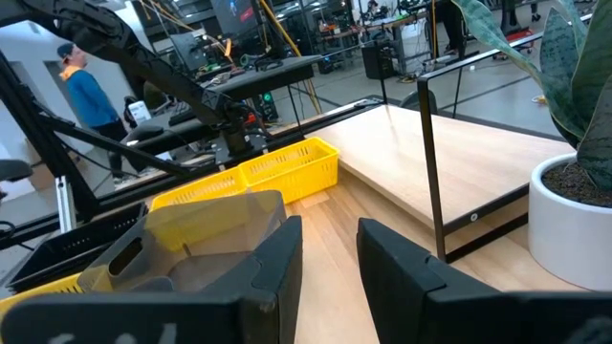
[INFO] the potted plant distance from fingertips: 22.7 centimetres
